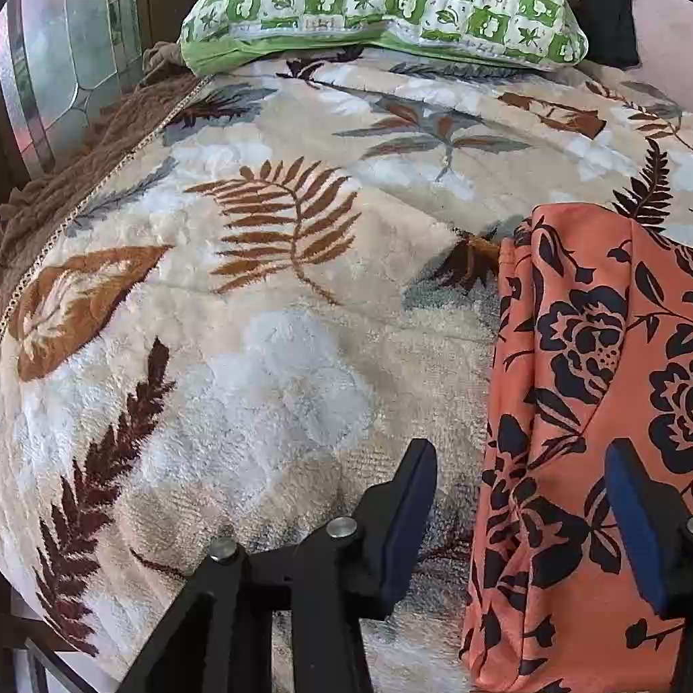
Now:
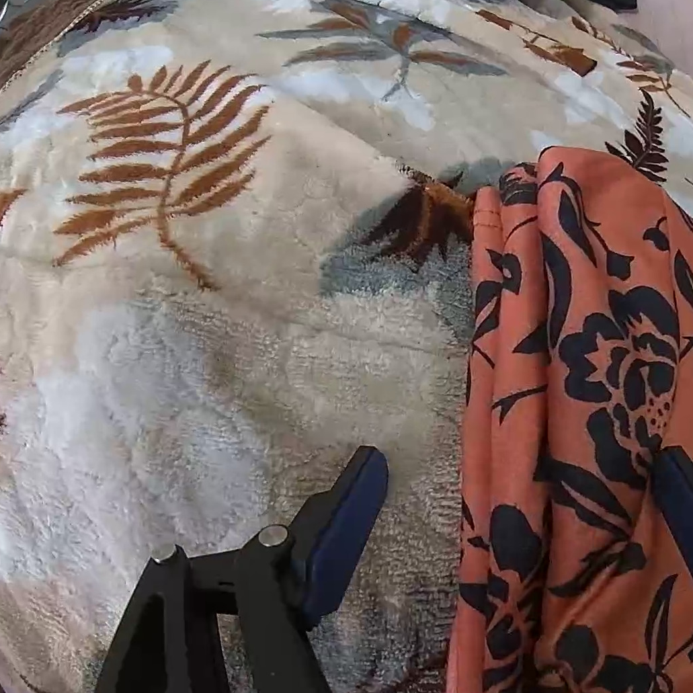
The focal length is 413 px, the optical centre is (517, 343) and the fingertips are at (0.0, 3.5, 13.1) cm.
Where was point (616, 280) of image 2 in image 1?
[581, 284]
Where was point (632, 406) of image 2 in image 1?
[583, 352]
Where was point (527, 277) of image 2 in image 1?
[524, 290]
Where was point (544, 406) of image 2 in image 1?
[532, 360]
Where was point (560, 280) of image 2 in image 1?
[539, 287]
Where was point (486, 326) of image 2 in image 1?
[505, 322]
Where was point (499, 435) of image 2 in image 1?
[505, 377]
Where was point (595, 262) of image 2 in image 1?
[562, 274]
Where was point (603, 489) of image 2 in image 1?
[559, 402]
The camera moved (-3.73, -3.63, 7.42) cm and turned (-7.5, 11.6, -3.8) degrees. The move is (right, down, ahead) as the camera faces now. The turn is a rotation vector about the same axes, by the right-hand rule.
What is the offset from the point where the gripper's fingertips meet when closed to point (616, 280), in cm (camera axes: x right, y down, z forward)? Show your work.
Same point in image 1: (581, 284)
Lens distortion: small
Without the rotation = (581, 284) rotated by (7.5, -11.6, 3.8) degrees = (503, 230)
Shift in x = 503 - 616 = -113 px
Pixels from centre = 503 - 517 = -14 px
Depth = (focal length * move right - pixels from centre * move ahead) / shift = (413 * (-3.73) - (-14) * 7.42) / (-113) = (-1540.49 - (-103.88)) / (-113) = -1436.61 / (-113) = 12.7 cm
Right of the camera = (x - centre x) * depth / focal length = (616 - 517) * 12.7 / 413 = 3.0 cm
Down from the camera = (y - centre y) * depth / focal length = (280 - 343) * 12.7 / 413 = -1.9 cm
From the fingertips = (right, down, depth) - fingertips = (3.0, -1.9, 12.7) - (0.0, 3.5, 13.1) = (3.0, -5.4, -0.4) cm
If I closed now, would that point be between the fingertips? no
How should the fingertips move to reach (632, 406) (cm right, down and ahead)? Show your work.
Same point in image 1: (583, 352)
Lens distortion: small
Without the rotation = (583, 352) rotated by (7.5, -11.6, 3.8) degrees = (500, 299)
Shift in x = 500 - 632 = -132 px
Pixels from centre = 500 - 517 = -17 px
Depth = (focal length * move right - pixels from centre * move ahead) / shift = (413 * (-3.73) - (-17) * 7.42) / (-132) = (-1540.49 - (-126.14)) / (-132) = -1414.35 / (-132) = 10.7 cm
Right of the camera = (x - centre x) * depth / focal length = (632 - 517) * 10.7 / 413 = 3.0 cm
Down from the camera = (y - centre y) * depth / focal length = (406 - 343) * 10.7 / 413 = 1.6 cm
From the fingertips = (right, down, depth) - fingertips = (3.0, 1.6, 10.7) - (0.0, 3.5, 13.1) = (3.0, -1.9, -2.4) cm
If I closed now, would that point be between the fingertips? no
